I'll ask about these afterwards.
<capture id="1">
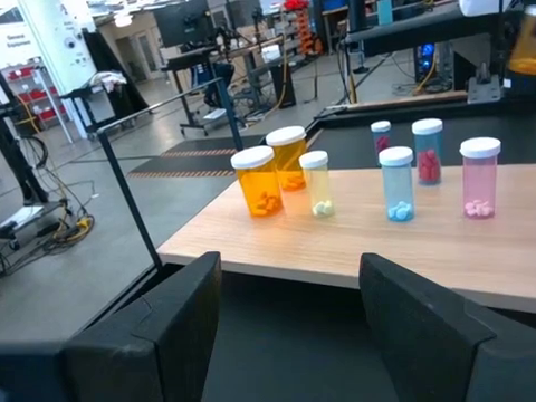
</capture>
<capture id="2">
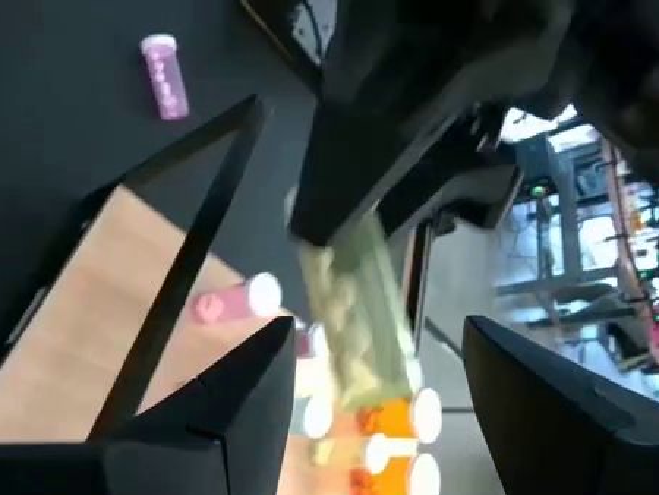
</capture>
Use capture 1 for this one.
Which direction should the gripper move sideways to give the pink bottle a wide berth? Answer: Left
